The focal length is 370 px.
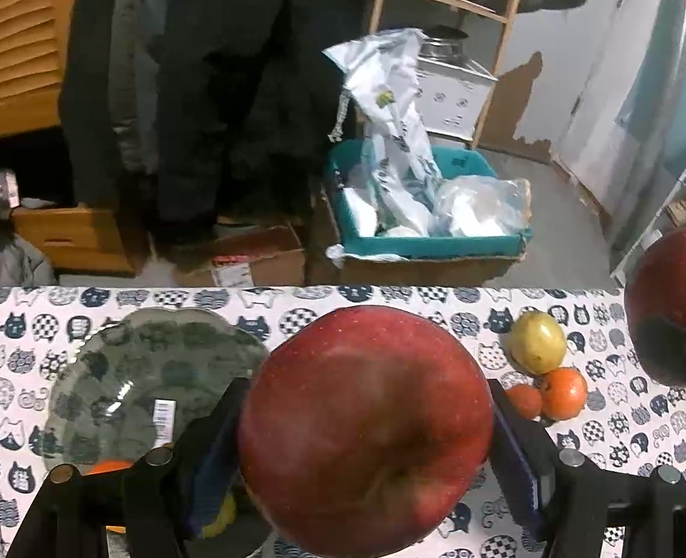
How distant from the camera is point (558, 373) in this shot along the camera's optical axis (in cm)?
35.8

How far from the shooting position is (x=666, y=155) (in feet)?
3.330

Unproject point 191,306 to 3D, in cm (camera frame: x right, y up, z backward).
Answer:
(-16.4, -2.9, -37.3)

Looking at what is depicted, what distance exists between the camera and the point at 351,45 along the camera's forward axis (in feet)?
1.411

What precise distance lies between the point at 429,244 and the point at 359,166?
235 mm

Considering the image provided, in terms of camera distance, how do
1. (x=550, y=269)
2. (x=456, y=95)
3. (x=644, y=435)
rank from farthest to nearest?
1. (x=550, y=269)
2. (x=456, y=95)
3. (x=644, y=435)

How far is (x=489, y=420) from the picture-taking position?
0.086 meters

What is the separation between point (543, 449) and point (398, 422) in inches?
1.51

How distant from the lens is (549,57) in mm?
1303

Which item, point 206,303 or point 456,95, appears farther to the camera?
point 456,95

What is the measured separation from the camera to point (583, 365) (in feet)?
1.390

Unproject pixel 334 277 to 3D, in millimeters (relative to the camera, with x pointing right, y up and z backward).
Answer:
(-14, 3, -623)

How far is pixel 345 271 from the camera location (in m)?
0.579

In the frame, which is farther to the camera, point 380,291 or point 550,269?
point 550,269

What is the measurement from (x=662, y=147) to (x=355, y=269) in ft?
4.810

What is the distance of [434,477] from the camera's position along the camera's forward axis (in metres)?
0.074

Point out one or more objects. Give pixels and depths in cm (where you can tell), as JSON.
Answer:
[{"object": "glass plate", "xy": [126, 379]}, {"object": "red apple", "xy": [366, 433], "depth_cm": 7.1}]

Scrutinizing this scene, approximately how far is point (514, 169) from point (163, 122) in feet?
5.376
